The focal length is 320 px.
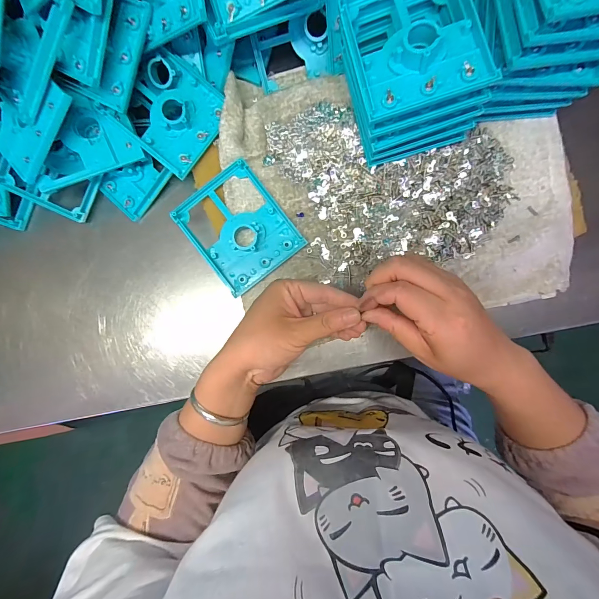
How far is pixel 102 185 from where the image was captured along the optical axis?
0.371m

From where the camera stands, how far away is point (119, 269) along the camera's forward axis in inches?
14.94

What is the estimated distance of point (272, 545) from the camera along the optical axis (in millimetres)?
198

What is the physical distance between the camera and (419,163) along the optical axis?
0.332 meters

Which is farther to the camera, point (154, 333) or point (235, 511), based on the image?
point (154, 333)

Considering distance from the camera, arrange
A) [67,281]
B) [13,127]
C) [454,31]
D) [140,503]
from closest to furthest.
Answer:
[454,31] < [140,503] < [13,127] < [67,281]

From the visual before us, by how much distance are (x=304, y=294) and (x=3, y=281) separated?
14.82 inches

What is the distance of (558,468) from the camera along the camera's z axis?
0.253m

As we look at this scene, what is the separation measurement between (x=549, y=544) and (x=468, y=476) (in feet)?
0.162

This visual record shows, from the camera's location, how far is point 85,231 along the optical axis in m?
0.379

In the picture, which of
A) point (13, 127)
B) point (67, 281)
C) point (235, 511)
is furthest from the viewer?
point (67, 281)

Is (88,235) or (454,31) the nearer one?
(454,31)

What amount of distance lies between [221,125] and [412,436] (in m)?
0.342

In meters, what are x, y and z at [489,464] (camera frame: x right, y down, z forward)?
(0.138, 0.120, 0.232)

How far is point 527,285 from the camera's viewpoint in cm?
35.0

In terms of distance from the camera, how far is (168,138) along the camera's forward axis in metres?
0.340

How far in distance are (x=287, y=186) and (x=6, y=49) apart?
0.905ft

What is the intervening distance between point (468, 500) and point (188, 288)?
1.079ft

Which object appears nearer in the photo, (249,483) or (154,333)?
(249,483)

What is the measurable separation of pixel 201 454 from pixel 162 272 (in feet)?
0.686

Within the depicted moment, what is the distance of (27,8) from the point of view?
10.76 inches

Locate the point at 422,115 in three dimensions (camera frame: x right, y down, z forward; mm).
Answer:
(104, -155, 270)

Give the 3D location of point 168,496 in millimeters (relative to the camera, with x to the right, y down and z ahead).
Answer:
(-115, 172, 279)
